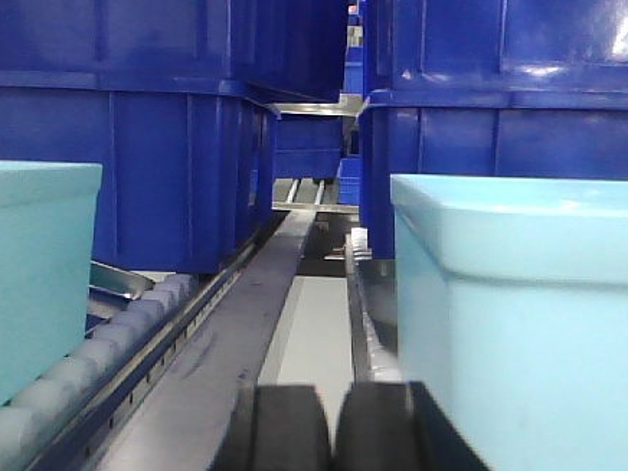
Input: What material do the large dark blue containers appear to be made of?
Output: Glossy plastic.
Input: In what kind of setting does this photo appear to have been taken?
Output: An industrial storage or conveyor area.
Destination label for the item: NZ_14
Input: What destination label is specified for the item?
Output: NZ_14
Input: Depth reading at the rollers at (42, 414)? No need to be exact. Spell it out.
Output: Thirty-four centimetres
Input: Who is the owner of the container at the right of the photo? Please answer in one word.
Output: Unknown
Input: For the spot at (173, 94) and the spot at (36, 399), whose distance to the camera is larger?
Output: The spot at (173, 94)
